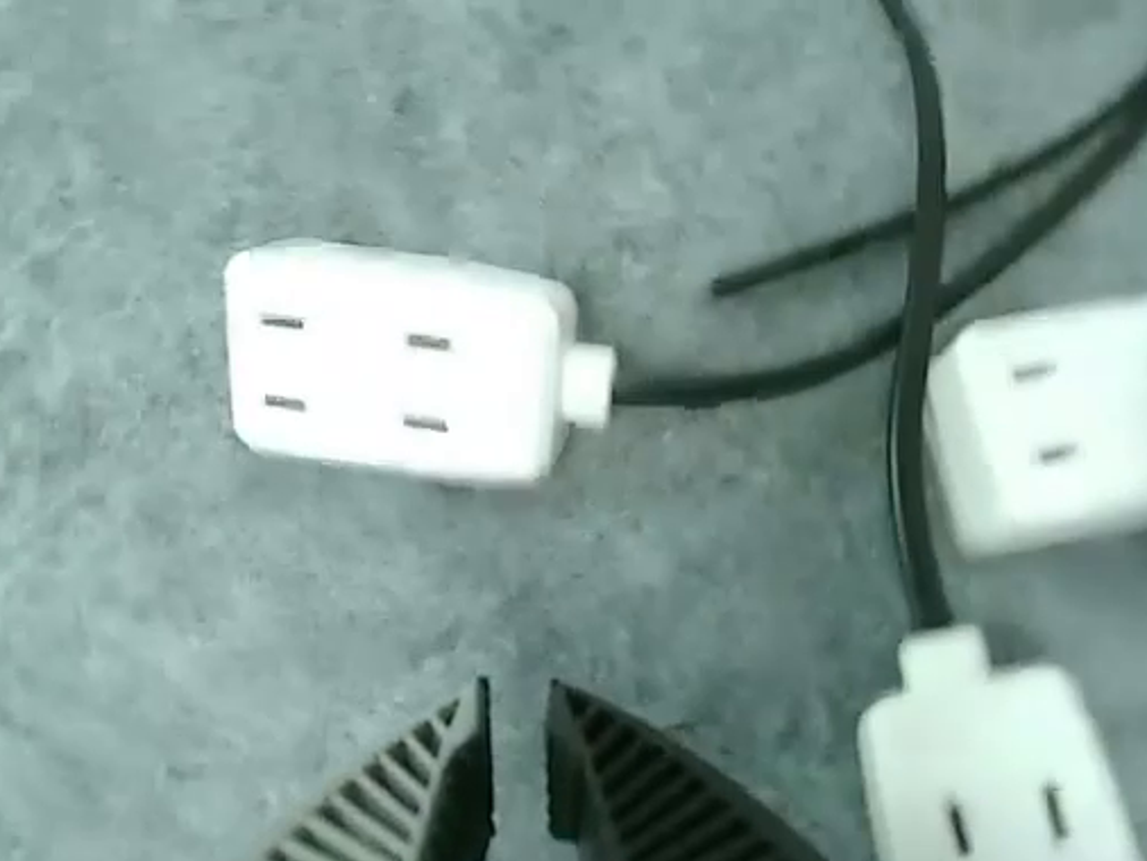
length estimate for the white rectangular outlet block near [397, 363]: 5.7 centimeters
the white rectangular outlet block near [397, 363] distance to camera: 14.8 centimeters
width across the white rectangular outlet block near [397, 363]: 3.2 centimeters
